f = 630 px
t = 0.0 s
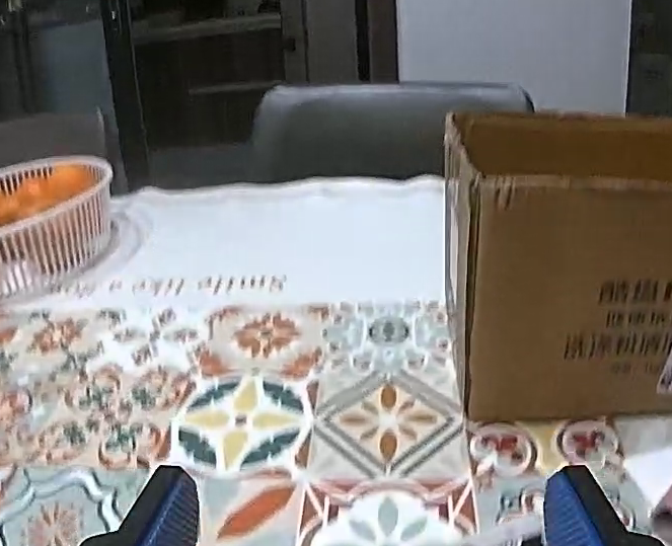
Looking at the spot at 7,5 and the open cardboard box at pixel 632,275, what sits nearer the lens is the open cardboard box at pixel 632,275.
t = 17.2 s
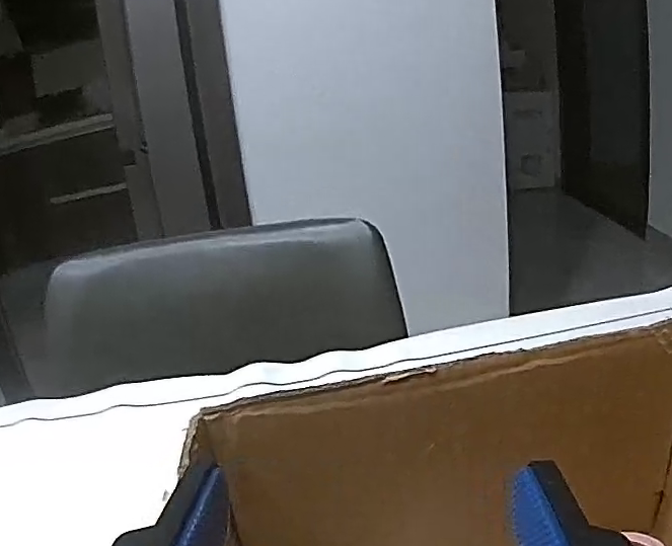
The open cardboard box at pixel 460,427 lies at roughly 0.255 m from the camera.
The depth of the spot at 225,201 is 1.345 m.
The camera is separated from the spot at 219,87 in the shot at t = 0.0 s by 3.392 m.
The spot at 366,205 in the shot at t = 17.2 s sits 1.380 m from the camera.
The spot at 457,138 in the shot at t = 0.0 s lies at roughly 0.346 m from the camera.
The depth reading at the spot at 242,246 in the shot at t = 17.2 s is 0.607 m.
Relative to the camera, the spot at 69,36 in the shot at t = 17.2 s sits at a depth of 3.064 m.
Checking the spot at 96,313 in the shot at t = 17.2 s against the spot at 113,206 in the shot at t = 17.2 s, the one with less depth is the spot at 96,313 in the shot at t = 17.2 s.
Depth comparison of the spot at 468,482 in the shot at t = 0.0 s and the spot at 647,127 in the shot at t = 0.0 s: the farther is the spot at 647,127 in the shot at t = 0.0 s.
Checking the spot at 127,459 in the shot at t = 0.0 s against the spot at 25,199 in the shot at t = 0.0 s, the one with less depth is the spot at 127,459 in the shot at t = 0.0 s.
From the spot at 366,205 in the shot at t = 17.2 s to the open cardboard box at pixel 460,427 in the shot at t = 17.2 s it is 1.146 m.
